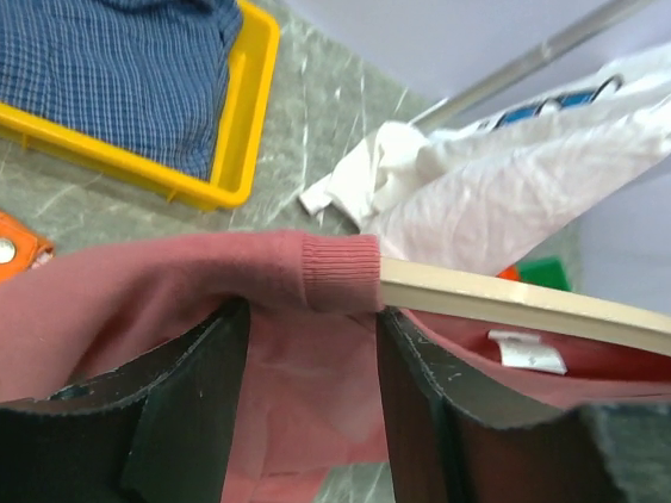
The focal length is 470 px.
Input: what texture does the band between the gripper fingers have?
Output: It has fine ribbing.
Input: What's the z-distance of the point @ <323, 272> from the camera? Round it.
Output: approximately 0.11 metres
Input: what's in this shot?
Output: A black gripper is at a pinkish-red garment, with dark blue fabric in a yellow tray and a white crumpled plastic-looking bundle behind it.
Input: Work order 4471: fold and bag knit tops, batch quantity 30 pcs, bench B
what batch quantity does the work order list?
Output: 30 pcs
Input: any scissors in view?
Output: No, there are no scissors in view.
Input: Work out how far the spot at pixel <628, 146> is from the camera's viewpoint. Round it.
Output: approximately 0.27 metres
